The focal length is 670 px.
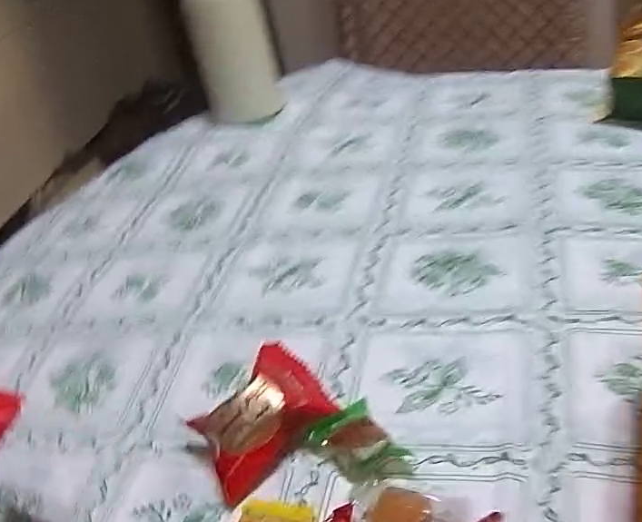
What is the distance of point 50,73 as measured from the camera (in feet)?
8.157

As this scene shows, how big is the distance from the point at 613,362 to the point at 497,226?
5.22 inches

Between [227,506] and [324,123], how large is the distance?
388 mm

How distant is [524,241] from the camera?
1.255ft

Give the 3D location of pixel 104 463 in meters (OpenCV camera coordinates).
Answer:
(-0.106, 0.095, 0.308)

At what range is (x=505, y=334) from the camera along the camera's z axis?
32.1cm

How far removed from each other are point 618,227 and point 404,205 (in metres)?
0.139

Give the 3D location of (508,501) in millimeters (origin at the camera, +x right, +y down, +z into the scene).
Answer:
(72, 91, 243)

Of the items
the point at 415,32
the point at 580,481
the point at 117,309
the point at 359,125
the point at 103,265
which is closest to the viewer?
the point at 580,481

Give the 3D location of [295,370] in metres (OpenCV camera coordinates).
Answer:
(-0.011, 0.048, 0.296)

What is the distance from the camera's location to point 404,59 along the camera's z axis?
47.27 inches

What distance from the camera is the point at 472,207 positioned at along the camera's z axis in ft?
1.394

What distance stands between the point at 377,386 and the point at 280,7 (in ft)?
4.276

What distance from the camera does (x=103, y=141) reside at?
2.719 metres

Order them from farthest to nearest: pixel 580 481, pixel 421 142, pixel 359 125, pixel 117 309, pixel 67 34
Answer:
1. pixel 67 34
2. pixel 359 125
3. pixel 421 142
4. pixel 117 309
5. pixel 580 481

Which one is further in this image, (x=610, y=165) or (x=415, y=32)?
(x=415, y=32)

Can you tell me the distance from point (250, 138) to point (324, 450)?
1.227 ft

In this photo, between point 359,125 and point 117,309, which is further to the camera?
point 359,125

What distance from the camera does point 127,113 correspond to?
289.3 centimetres

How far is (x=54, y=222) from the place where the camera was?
0.556 m

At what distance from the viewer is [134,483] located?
0.959 ft

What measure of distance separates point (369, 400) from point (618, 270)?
15.8 cm
